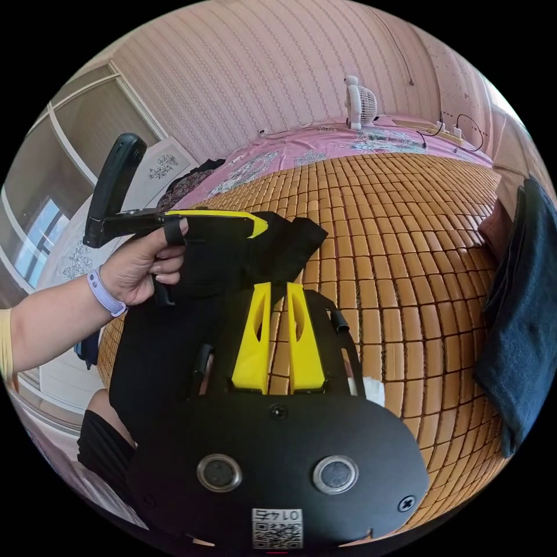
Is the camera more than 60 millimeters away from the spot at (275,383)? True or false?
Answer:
True
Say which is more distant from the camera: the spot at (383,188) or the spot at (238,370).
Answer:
The spot at (383,188)
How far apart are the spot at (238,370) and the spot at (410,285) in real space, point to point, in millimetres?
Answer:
About 184 millimeters
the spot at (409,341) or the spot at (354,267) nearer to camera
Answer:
The spot at (409,341)
